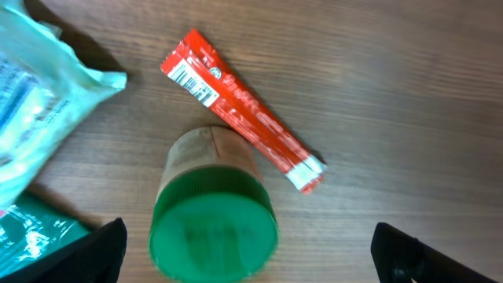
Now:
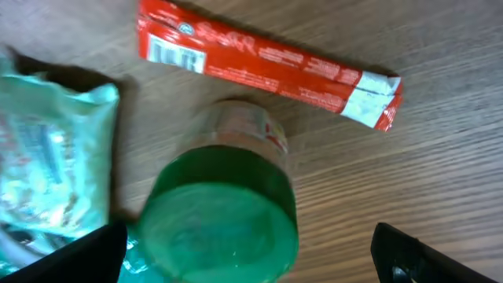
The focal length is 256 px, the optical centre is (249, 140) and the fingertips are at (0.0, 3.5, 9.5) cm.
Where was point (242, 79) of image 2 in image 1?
[234, 125]
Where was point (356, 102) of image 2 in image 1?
[297, 170]
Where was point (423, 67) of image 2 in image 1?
[338, 163]
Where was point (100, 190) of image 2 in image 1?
[42, 161]
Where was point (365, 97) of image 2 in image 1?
[304, 170]
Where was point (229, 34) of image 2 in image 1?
[244, 92]
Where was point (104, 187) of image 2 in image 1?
[46, 158]
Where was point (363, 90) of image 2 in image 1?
[305, 165]
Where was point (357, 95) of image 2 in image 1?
[301, 166]
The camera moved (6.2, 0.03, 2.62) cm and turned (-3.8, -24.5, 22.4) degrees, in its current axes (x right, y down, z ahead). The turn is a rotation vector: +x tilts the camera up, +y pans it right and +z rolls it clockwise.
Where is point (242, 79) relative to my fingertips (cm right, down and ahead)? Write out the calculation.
Same point in image 1: (234, 125)
Lens distortion: small
Corrected for the turn = (234, 125) rotated by (3.8, 24.5, -22.4) degrees = (337, 91)
Disparity in x = 337 - 242 = 95 px
Pixels from centre = 337 - 249 = 88 px
Depth = (focal length * move right - pixels from centre * move ahead) / disparity = (256 * 6.2 - 88 * 2.62) / 95 = (1587.2 - 230.56) / 95 = 1356.64 / 95 = 14.3 cm
Right of the camera = (x - centre x) * depth / focal length = (242 - 249) * 14.3 / 256 = -0.4 cm
Down from the camera = (y - centre y) * depth / focal length = (79 - 140) * 14.3 / 256 = -3.4 cm
From the fingertips = (right, down, depth) - fingertips = (-0.4, -3.4, 14.3) - (0.0, 3.5, 9.5) = (-0.4, -6.9, 4.8) cm
Is that point where the fingertips would close? no
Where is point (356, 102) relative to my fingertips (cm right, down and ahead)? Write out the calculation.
Same point in image 1: (297, 170)
Lens distortion: small
Corrected for the turn = (297, 170) rotated by (3.8, 24.5, -22.4) degrees = (432, 108)
Disparity in x = 432 - 356 = 76 px
Pixels from centre = 432 - 249 = 183 px
Depth = (focal length * move right - pixels from centre * move ahead) / disparity = (256 * 6.2 - 183 * 2.62) / 76 = (1587.2 - 479.46) / 76 = 1107.74 / 76 = 14.6 cm
Right of the camera = (x - centre x) * depth / focal length = (356 - 249) * 14.6 / 256 = 6.1 cm
Down from the camera = (y - centre y) * depth / focal length = (102 - 140) * 14.6 / 256 = -2.2 cm
From the fingertips = (right, down, depth) - fingertips = (6.1, -2.2, 14.6) - (0.0, 3.5, 9.5) = (6.1, -5.7, 5.1) cm
Is that point where the fingertips would close? no
